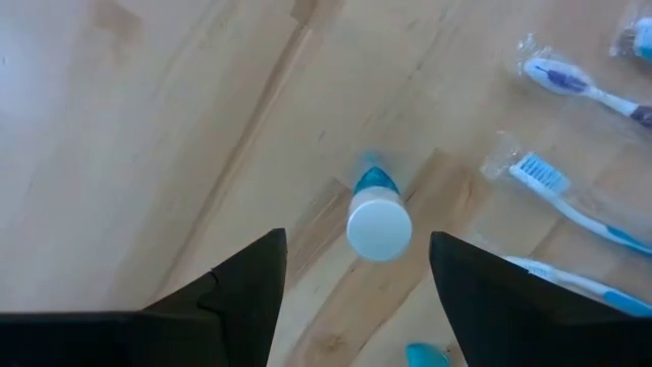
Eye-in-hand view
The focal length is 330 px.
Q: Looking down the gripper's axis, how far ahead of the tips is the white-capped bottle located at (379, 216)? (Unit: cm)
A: 0.6
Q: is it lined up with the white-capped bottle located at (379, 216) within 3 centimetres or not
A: Yes
